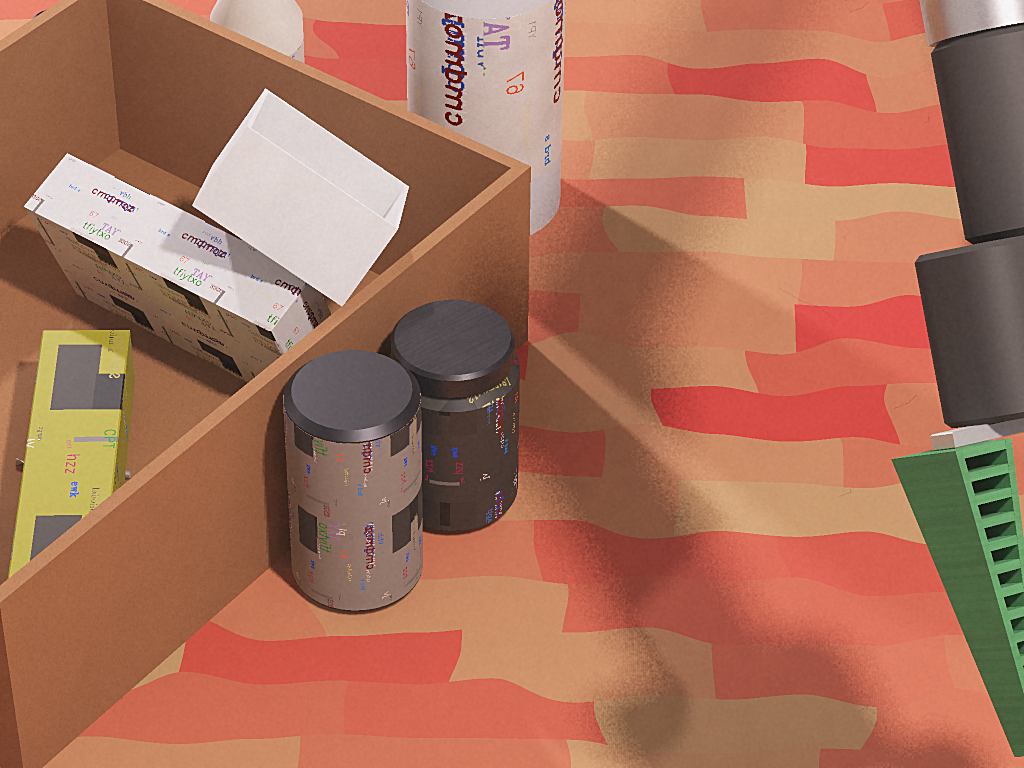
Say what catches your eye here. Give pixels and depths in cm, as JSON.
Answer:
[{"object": "jar", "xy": [463, 410], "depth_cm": 148.9}, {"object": "box", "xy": [172, 270], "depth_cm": 157.0}]

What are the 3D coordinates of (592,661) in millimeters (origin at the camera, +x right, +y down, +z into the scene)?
(39, 136, 1483)

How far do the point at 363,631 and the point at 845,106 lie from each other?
52.1 centimetres

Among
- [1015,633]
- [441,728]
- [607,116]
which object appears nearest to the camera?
[1015,633]

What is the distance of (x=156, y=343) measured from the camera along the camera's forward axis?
1654 mm

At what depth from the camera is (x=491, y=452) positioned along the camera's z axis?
1515mm

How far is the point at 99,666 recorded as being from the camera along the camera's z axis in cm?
143.3

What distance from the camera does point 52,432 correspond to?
153.7 cm

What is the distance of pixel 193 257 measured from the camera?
5.156 feet

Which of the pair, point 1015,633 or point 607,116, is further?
point 607,116

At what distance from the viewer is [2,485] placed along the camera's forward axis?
156.8cm

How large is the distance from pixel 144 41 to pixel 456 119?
0.189 m

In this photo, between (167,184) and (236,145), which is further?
(167,184)

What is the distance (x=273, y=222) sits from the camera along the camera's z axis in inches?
59.99

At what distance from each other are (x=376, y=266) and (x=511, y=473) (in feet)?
0.678

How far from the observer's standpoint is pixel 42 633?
138.0cm

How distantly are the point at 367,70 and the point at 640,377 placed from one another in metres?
0.324

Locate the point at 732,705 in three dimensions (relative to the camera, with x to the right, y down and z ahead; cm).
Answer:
(10.7, 15.5, 146.2)
